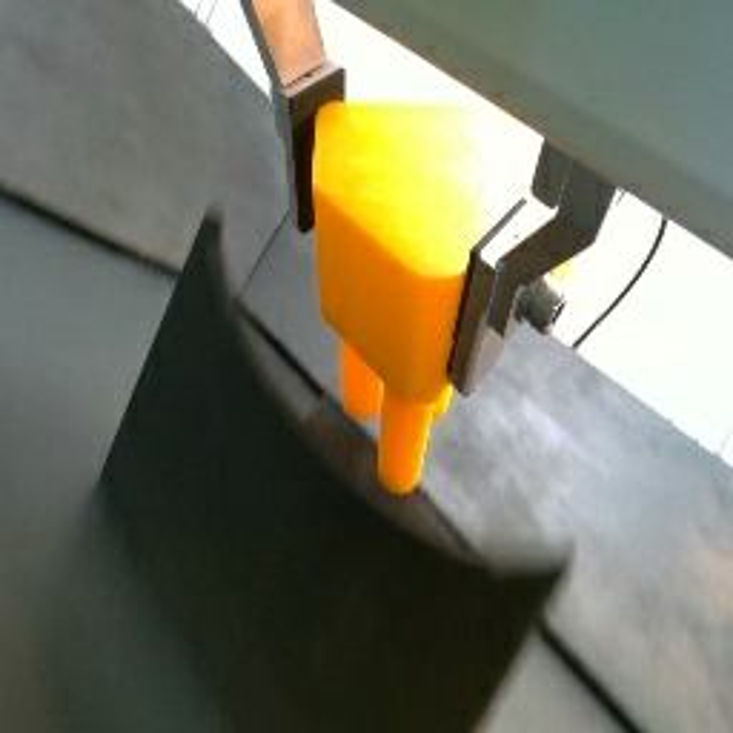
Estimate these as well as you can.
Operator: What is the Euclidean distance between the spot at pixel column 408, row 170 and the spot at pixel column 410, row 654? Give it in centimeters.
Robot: roughly 9.2 centimeters
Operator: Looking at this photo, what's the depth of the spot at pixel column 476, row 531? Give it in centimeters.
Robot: roughly 30.9 centimeters
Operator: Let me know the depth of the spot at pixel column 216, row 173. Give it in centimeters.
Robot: roughly 42.5 centimeters
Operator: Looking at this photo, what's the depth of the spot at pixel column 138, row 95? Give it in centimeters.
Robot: roughly 35.8 centimeters
